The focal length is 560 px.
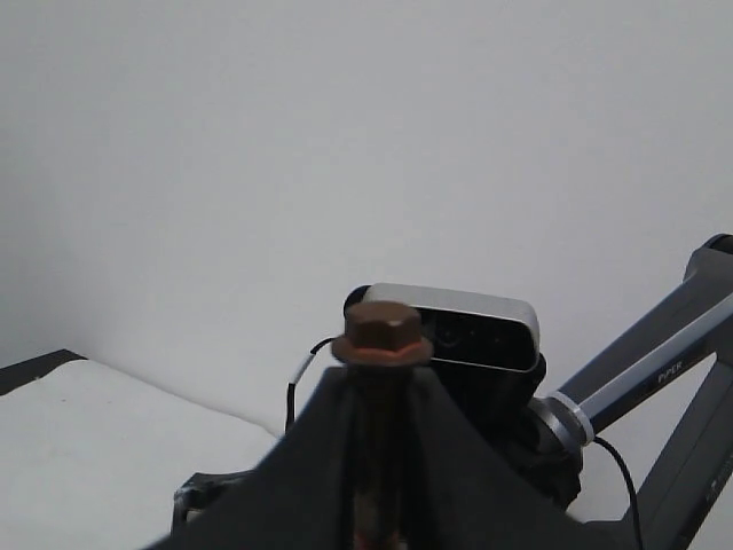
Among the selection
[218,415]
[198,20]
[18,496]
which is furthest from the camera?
[218,415]

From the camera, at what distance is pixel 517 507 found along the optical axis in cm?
6.9

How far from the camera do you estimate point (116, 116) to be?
704 millimetres

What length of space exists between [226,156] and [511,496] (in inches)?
25.61

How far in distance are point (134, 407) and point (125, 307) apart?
0.435 ft

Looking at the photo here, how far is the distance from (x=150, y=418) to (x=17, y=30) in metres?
0.518

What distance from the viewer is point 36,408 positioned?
68.0 cm

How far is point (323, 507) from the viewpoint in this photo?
2.70 inches

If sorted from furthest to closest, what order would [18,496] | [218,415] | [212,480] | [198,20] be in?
[218,415], [198,20], [18,496], [212,480]

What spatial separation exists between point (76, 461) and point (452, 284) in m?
0.448

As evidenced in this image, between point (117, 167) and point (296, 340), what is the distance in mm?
315

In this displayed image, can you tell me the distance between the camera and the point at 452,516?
67mm

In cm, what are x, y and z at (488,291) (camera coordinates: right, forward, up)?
(13.5, 63.0, -4.6)

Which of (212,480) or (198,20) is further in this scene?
(198,20)

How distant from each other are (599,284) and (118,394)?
0.628m

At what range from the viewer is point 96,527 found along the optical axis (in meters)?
0.523

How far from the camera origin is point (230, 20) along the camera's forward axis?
0.636 metres

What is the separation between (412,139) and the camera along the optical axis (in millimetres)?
615

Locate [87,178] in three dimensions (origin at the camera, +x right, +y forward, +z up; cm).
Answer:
(-36.1, 73.6, 9.3)

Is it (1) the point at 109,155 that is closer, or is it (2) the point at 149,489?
(2) the point at 149,489

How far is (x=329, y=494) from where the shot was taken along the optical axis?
72mm

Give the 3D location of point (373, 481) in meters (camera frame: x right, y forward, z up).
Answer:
(0.001, 0.101, -0.041)

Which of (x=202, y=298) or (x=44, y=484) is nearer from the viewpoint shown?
(x=44, y=484)
